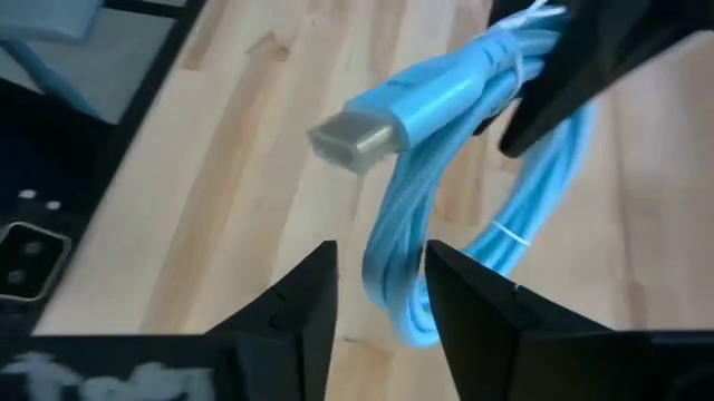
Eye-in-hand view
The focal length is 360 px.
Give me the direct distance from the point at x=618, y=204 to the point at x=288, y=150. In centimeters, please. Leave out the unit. 24.7
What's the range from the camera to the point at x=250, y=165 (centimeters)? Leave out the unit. 27.8
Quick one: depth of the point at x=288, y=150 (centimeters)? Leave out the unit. 28.2
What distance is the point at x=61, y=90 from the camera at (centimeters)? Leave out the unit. 30.6
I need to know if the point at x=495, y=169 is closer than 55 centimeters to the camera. yes
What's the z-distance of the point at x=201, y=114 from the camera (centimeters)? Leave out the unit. 29.7
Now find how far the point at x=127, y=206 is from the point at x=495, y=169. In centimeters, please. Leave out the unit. 27.5
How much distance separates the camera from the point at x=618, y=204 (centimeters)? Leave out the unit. 26.0
